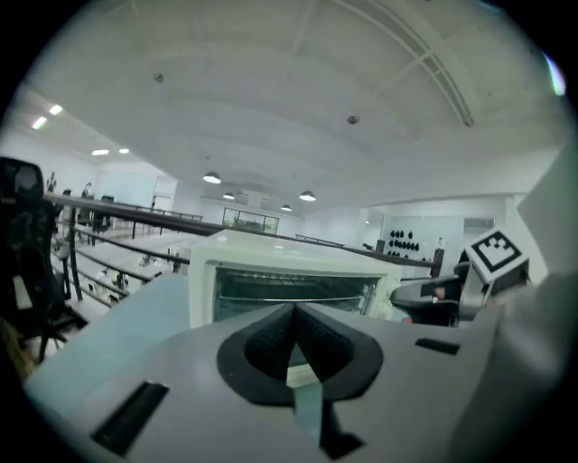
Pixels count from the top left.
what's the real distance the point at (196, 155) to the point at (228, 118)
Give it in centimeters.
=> 171.3 centimeters
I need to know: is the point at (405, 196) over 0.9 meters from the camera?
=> Yes
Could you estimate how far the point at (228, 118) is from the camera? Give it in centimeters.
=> 227.7 centimeters
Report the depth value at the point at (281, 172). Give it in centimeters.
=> 422.2 centimeters
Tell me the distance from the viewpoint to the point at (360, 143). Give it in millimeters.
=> 2637 millimeters
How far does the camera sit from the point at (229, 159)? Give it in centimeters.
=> 365.0 centimeters
